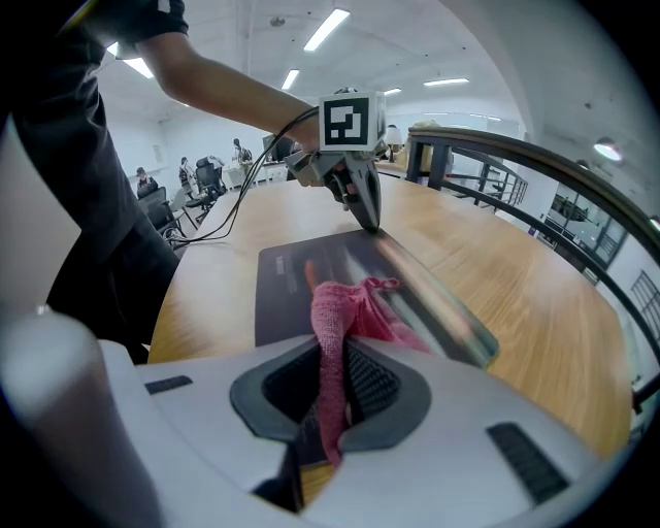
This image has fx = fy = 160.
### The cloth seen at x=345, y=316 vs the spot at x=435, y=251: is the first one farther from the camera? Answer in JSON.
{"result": false}

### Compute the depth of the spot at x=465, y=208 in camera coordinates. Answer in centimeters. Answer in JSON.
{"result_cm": 35.8}

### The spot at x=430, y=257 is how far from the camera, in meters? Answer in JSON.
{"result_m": 0.194}

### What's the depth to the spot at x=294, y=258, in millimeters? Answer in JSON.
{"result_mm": 201}

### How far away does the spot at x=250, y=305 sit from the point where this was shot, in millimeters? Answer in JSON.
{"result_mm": 145}

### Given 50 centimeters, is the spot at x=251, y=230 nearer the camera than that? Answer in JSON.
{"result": true}

